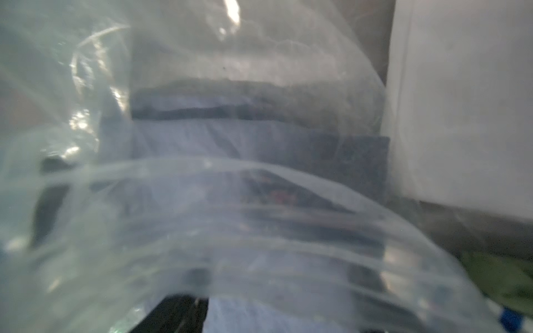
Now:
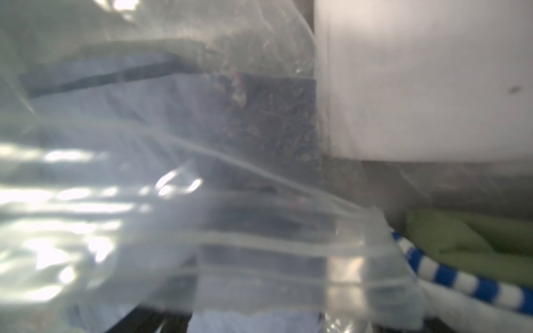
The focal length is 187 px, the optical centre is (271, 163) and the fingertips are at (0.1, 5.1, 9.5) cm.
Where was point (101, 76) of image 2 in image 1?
[198, 109]
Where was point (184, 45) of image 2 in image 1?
[265, 89]
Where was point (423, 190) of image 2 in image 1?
[477, 233]
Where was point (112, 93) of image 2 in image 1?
[213, 126]
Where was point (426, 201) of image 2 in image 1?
[482, 246]
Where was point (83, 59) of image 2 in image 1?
[182, 92]
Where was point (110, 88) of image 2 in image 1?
[211, 122]
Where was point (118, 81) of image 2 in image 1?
[218, 117]
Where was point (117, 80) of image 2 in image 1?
[218, 116]
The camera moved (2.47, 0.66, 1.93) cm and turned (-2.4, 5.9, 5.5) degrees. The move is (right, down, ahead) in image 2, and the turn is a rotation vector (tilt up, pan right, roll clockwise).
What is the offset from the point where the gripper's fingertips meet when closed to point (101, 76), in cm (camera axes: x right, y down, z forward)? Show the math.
Match in image 1: (198, 109)
Lens distortion: small
Corrected for the turn = (198, 109) rotated by (2.4, -5.9, -5.5) degrees = (168, 106)
Disparity in x = 168 - 101 = 67 px
Pixels from centre = 168 - 271 = -103 px
Depth = (focal length * move right - pixels from centre * move ahead) / disparity = (187 * 2.47 - (-103) * 1.93) / 67 = (461.89 - (-198.79)) / 67 = 660.68 / 67 = 9.9 cm
Right of the camera ~ -9.1 cm
Down from the camera ~ -4.3 cm
From the fingertips = (right, down, depth) - fingertips = (-9.1, -4.3, 9.9) - (0.1, 5.1, 9.5) = (-9.2, -9.4, 0.4) cm
Would closing now pinch that exact spot? no
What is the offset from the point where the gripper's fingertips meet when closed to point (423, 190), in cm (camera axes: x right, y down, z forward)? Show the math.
Match in image 1: (477, 233)
Lens distortion: small
Corrected for the turn = (477, 233) rotated by (2.4, -5.9, -5.5) degrees = (441, 201)
Disparity in x = 441 - 423 = 18 px
Pixels from centre = 441 - 271 = 170 px
Depth = (focal length * move right - pixels from centre * move ahead) / disparity = (187 * 2.47 - 170 * 1.93) / 18 = (461.89 - 328.1) / 18 = 133.79 / 18 = 7.4 cm
Right of the camera = (x - centre x) * depth / focal length = (423 - 271) * 7.4 / 187 = 6.0 cm
Down from the camera = (y - centre y) * depth / focal length = (190 - 163) * 7.4 / 187 = 1.1 cm
From the fingertips = (right, down, depth) - fingertips = (6.0, 1.1, 7.4) - (0.1, 5.1, 9.5) = (5.9, -4.0, -2.1) cm
Would closing now pinch that exact spot? no
